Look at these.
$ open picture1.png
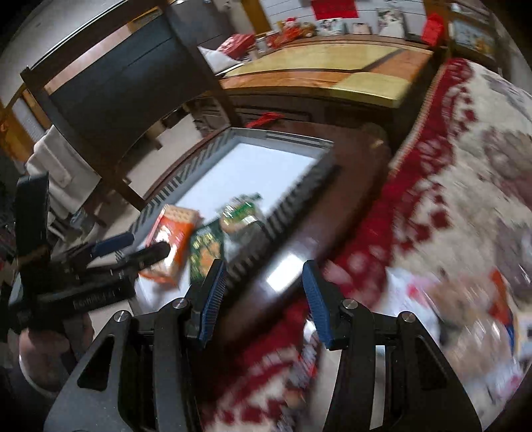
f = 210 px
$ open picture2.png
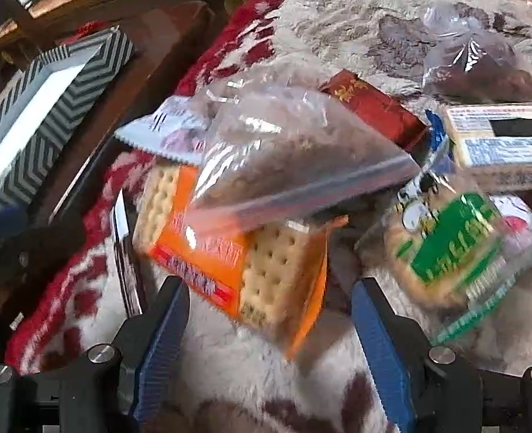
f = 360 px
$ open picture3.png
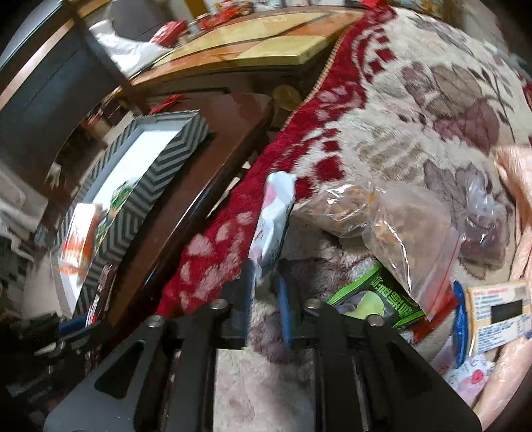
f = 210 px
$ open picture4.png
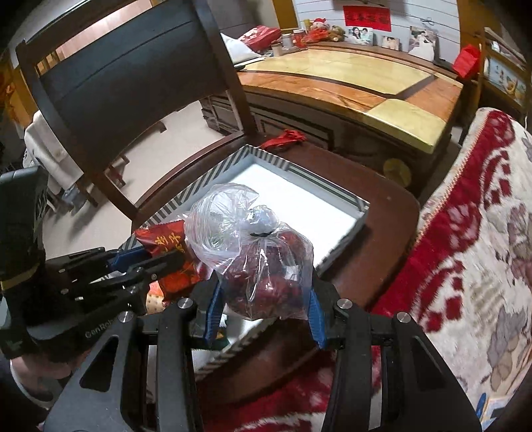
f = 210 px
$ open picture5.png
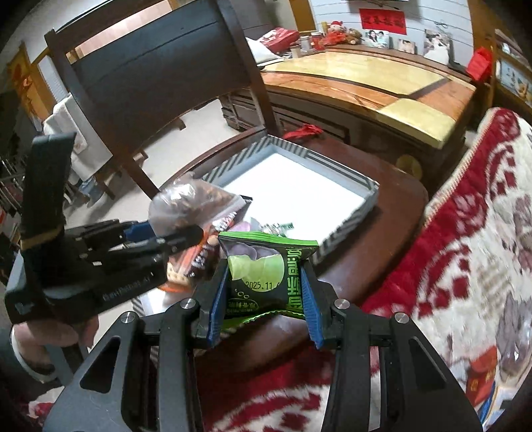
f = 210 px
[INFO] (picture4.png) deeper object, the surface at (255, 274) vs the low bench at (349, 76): the low bench at (349, 76)
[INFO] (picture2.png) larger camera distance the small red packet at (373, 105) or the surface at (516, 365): the small red packet at (373, 105)
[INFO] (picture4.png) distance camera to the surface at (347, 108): 392 millimeters
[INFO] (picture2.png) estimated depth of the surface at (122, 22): 430 millimeters
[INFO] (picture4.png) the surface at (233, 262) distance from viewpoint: 94 millimeters
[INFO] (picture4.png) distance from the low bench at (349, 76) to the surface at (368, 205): 584 millimeters
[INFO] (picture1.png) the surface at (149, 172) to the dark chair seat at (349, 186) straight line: 1851 millimeters
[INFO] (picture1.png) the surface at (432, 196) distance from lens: 196 millimeters
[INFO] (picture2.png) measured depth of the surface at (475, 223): 112 millimeters
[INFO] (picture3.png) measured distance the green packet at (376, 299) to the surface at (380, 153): 146 millimeters
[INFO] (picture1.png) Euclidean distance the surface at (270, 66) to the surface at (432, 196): 891 millimeters
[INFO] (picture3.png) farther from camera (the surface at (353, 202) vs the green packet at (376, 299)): the surface at (353, 202)
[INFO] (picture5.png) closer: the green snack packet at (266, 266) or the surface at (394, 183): the green snack packet at (266, 266)
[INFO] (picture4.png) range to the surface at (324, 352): 171 millimeters
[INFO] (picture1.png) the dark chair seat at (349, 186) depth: 242 millimeters
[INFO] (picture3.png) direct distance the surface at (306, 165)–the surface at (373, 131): 92 millimeters
